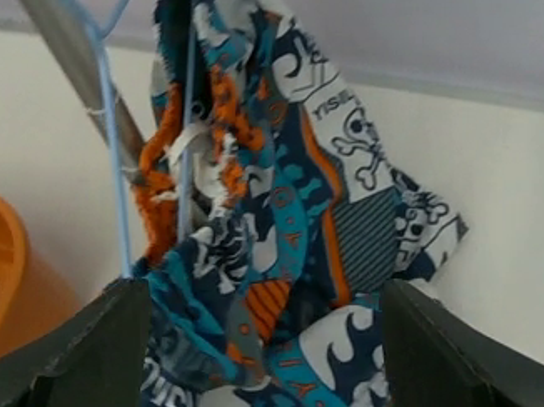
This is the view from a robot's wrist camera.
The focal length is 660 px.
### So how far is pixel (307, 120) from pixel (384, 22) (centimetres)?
15.5

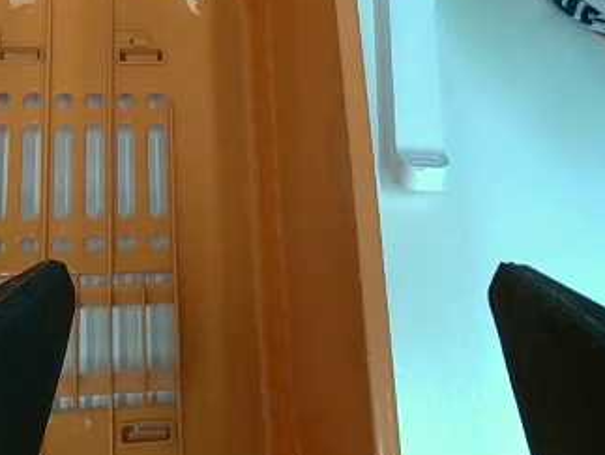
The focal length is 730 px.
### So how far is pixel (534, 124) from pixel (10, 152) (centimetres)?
30.2

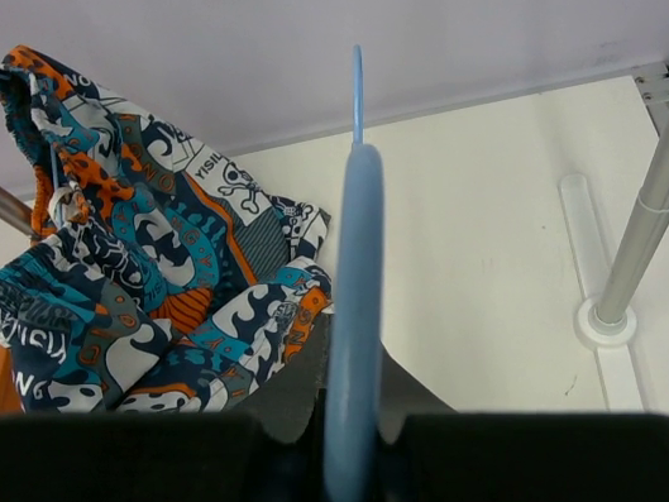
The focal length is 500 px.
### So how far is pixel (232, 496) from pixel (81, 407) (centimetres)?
32.2

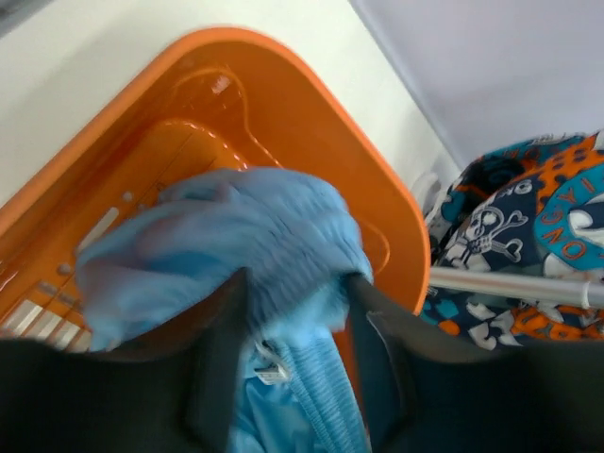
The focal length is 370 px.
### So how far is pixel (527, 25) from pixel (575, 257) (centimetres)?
29.6

